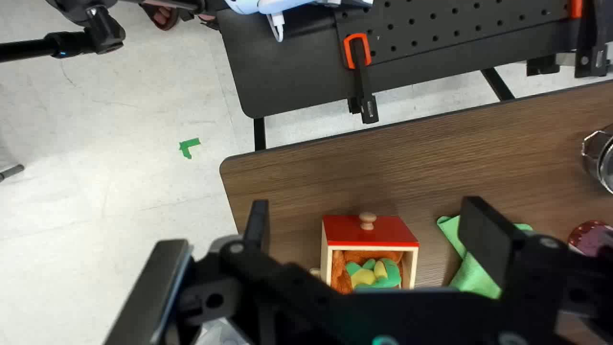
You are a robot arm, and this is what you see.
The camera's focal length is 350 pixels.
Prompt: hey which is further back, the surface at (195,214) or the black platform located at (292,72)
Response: The surface at (195,214), by depth.

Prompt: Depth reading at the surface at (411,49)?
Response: Roughly 44.7 centimetres.

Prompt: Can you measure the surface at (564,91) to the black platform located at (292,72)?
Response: ~36.8 centimetres

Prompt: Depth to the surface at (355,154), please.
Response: Looks like 50.5 centimetres.

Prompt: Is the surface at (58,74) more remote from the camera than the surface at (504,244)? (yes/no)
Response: Yes

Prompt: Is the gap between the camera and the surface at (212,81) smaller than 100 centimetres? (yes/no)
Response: No

